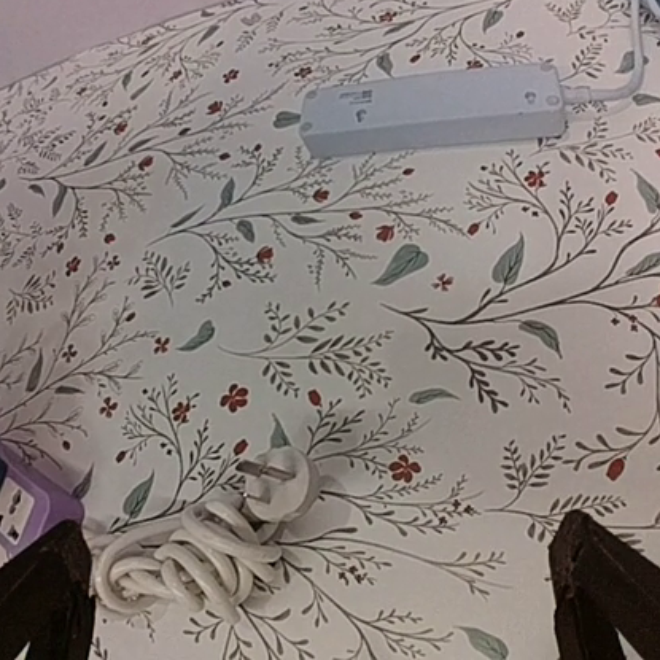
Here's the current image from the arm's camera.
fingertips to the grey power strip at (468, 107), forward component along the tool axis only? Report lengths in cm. Estimated 26.1 centimetres.
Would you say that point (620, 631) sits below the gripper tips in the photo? Yes.
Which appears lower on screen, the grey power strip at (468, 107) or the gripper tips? In the camera image, the gripper tips appear lower than the grey power strip at (468, 107).
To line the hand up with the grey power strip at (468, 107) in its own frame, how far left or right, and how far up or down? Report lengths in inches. The gripper should go 3.7 inches right and 2.0 inches up.
